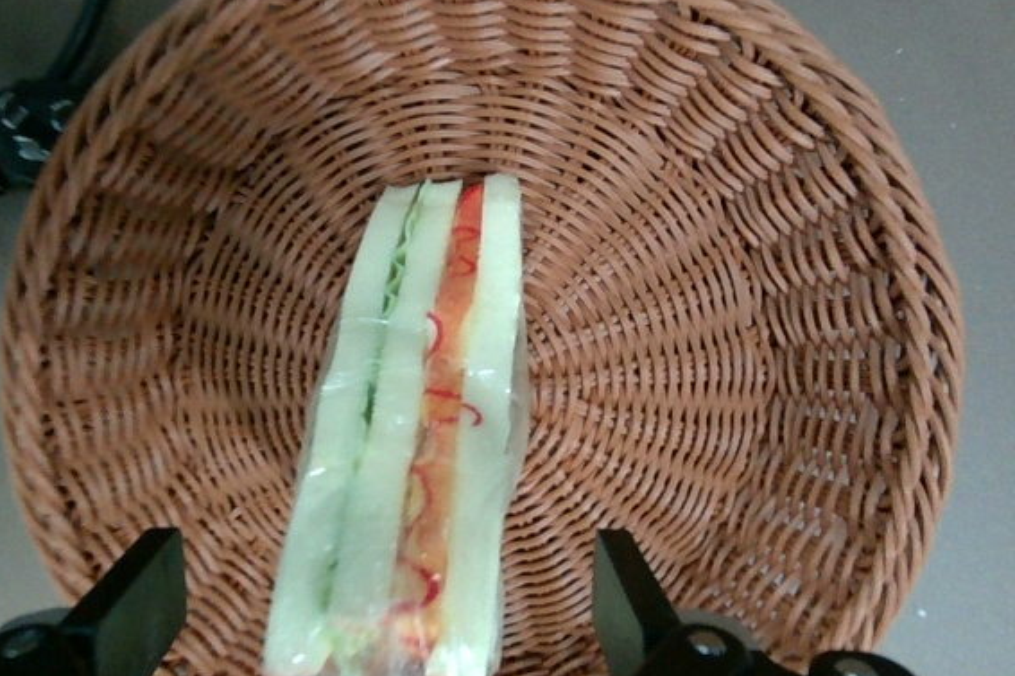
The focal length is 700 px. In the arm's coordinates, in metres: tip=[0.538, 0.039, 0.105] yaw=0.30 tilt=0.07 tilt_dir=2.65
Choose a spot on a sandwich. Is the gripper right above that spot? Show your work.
Sandwich: at (406, 450)
Where the gripper would land: (394, 538)
Offset right in the picture ≈ 0.001 m
Offset up in the picture ≈ 0.018 m
Picture right, in the arm's axes = (cos(yaw), sin(yaw)) = (cos(0.30), sin(0.30)) = (0.955, 0.296)
Picture up, in the arm's axes = (-sin(yaw), cos(yaw)) = (-0.296, 0.955)
Move = offset right · picture right + offset up · picture up = 0.001 · (0.955, 0.296) + 0.018 · (-0.296, 0.955) = (-0.004, 0.017) m
New position = tip + move = (0.538, 0.039) + (-0.004, 0.017) = (0.534, 0.056) m
Distance to move = √((-0.004)² + 0.017²) = 0.017 m
Lined up (within 0.02 m)? 0.017 < 0.02, so yes
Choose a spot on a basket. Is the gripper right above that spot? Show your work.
Basket: at (728, 235)
Where the gripper would land: (394, 538)
Offset right in the picture ≈ 0.107 m
Offset up in the picture ≈ 0.068 m
Picture right, in the arm's axes = (cos(yaw), sin(yaw)) = (cos(0.30), sin(0.30)) = (0.955, 0.296)
Picture up, in the arm's axes = (-sin(yaw), cos(yaw)) = (-0.296, 0.955)
Move = offset right · picture right + offset up · picture up = 0.107 · (0.955, 0.296) + 0.068 · (-0.296, 0.955) = (0.082, 0.097) m
New position = tip + move = (0.538, 0.039) + (0.082, 0.097) = (0.620, 0.136) m
Distance to move = √(0.082² + 0.097²) = 0.127 m
Lined up (within 0.02 m)? 0.127 ≥ 0.02, so no
